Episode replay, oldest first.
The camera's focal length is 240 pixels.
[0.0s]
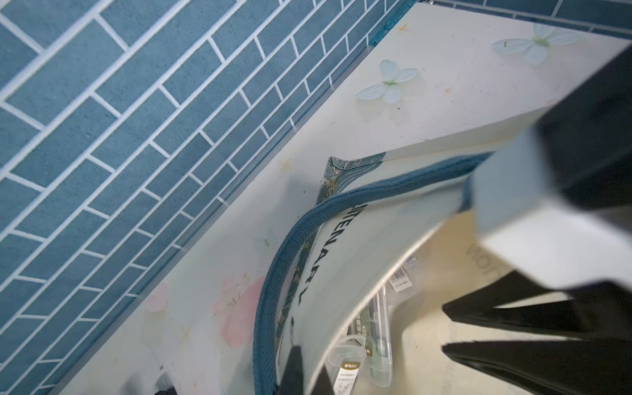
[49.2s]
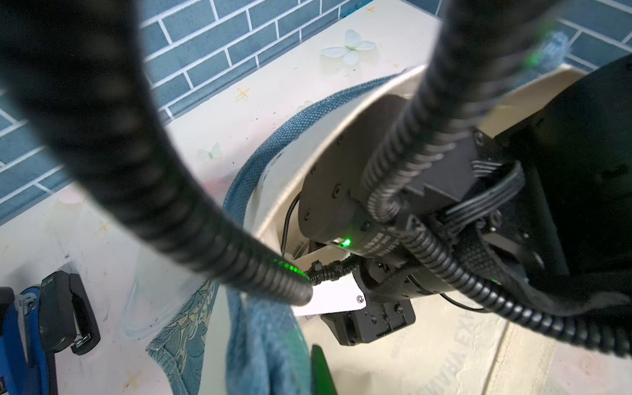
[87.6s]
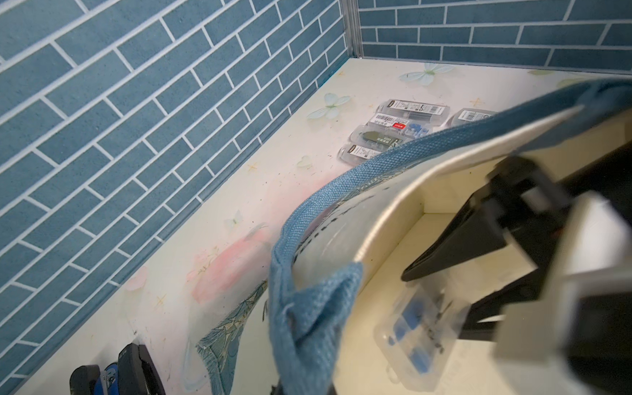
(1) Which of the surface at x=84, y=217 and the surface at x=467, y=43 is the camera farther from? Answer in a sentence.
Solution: For the surface at x=84, y=217 versus the surface at x=467, y=43, the deeper object is the surface at x=467, y=43.
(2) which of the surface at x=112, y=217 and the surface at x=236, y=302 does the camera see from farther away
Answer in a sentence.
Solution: Between the surface at x=112, y=217 and the surface at x=236, y=302, the more distant from the lens is the surface at x=112, y=217.
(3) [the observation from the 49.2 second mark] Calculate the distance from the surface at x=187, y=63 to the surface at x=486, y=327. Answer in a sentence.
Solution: Going straight from the surface at x=187, y=63 to the surface at x=486, y=327 covers 609 mm.
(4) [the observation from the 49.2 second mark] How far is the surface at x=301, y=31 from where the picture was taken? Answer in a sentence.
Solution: The distance between the lens and the surface at x=301, y=31 is 586 mm.
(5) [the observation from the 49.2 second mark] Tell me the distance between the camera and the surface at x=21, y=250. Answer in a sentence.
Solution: Measured from the camera, the surface at x=21, y=250 is 345 mm away.
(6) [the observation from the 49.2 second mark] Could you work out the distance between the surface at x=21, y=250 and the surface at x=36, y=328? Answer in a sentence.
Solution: The straight-line distance between the surface at x=21, y=250 and the surface at x=36, y=328 is 142 mm.
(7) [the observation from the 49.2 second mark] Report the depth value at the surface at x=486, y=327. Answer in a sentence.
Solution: The range from the camera to the surface at x=486, y=327 is 300 mm.
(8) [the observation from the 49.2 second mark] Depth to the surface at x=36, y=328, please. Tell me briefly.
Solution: The surface at x=36, y=328 sits 280 mm from the camera.
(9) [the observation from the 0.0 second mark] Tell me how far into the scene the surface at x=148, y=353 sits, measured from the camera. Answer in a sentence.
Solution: The range from the camera to the surface at x=148, y=353 is 390 mm.
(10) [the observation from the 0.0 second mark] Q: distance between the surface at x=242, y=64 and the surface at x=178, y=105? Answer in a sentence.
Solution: The distance of the surface at x=242, y=64 from the surface at x=178, y=105 is about 118 mm.
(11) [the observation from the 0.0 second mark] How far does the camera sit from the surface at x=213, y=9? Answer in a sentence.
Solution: From the look of it, the surface at x=213, y=9 is 332 mm from the camera.
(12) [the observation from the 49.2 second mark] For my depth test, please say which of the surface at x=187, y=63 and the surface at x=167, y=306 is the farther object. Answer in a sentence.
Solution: When the surface at x=187, y=63 and the surface at x=167, y=306 are compared by camera distance, the farther is the surface at x=187, y=63.
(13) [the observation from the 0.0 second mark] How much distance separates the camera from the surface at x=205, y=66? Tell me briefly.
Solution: The depth of the surface at x=205, y=66 is 357 mm.
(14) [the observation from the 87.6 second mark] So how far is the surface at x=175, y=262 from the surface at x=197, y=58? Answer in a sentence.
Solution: A straight line from the surface at x=175, y=262 to the surface at x=197, y=58 would be 390 mm long.
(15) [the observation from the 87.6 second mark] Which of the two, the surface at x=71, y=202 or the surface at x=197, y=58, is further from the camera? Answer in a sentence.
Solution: Of the surface at x=71, y=202 and the surface at x=197, y=58, the more distant from the viewpoint is the surface at x=197, y=58.
